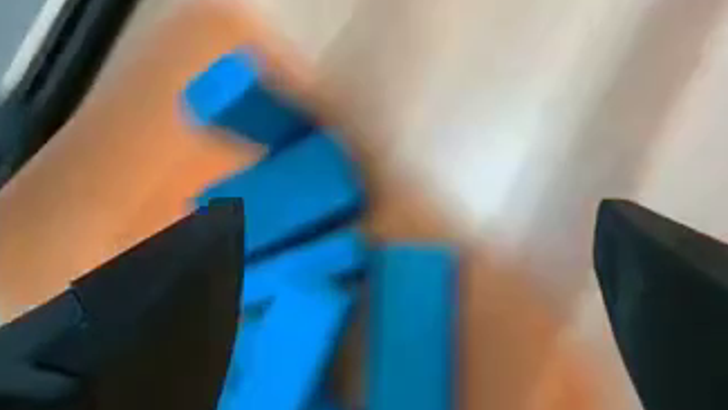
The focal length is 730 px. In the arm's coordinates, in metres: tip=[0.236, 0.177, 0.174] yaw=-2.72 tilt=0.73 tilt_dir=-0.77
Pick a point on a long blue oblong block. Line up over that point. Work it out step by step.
Long blue oblong block: pixel (269, 399)
Going straight down, the gripper lands at: (537, 297)
Offset right in the image ≈ -0.087 m
Offset up in the image ≈ -0.033 m
Image right, in the arm's axes = (cos(yaw), sin(yaw)) = (cos(-2.72), sin(-2.72)) = (-0.912, -0.409)
Image up, in the arm's axes = (-sin(yaw), cos(yaw)) = (0.409, -0.912)
Move = offset right · image right + offset up · image up = -0.087 · (-0.912, -0.409) + (-0.033) · (0.409, -0.912) = (0.066, 0.066) m
Goal = tip + move = (0.236, 0.177) + (0.066, 0.066) = (0.302, 0.243) m
Length of the move = √(0.066² + 0.066²) = 0.093 m
Lined up before moving (within 0.02 m)? 0.093 ≥ 0.02, so no
